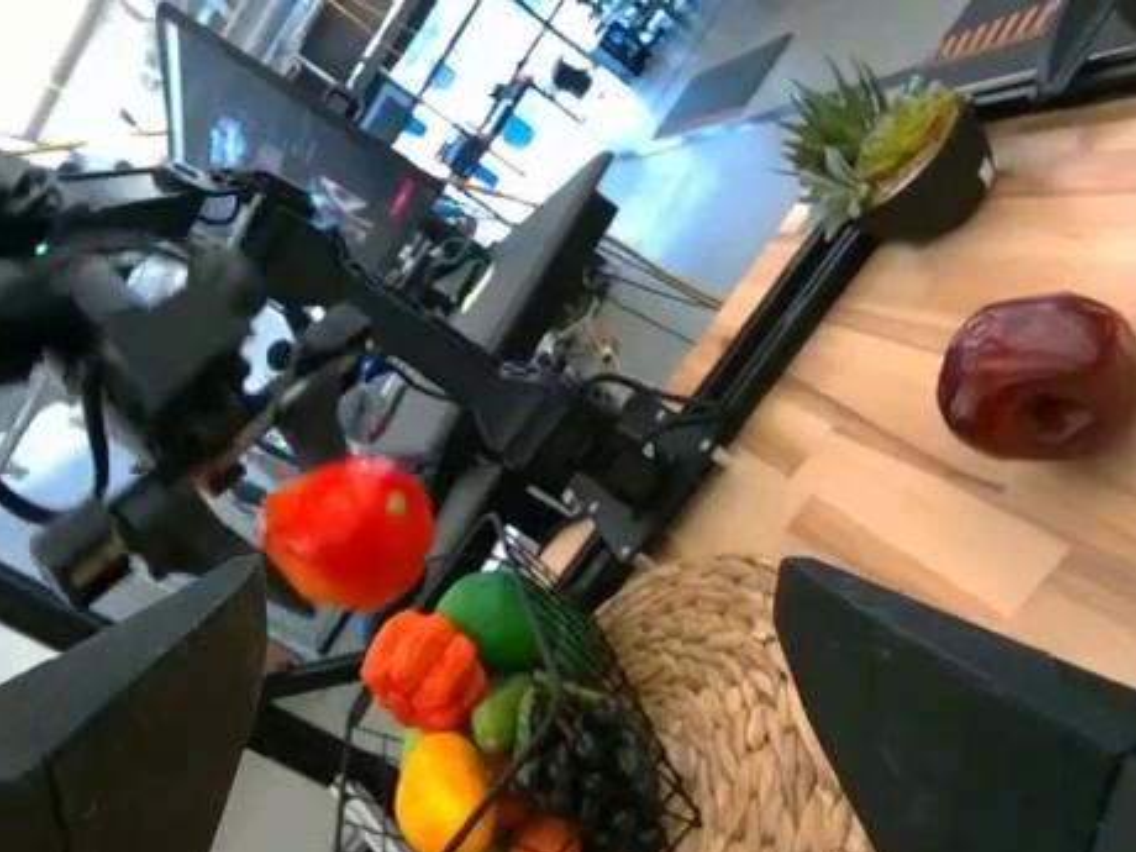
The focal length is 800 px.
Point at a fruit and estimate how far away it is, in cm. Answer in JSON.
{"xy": [440, 798], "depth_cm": 42.6}
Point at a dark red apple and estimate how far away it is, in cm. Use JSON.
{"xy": [1043, 384], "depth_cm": 33.4}
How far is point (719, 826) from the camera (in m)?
0.43
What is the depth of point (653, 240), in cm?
396.9
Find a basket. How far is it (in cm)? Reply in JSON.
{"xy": [593, 774], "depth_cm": 41.7}
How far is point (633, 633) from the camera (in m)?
0.61
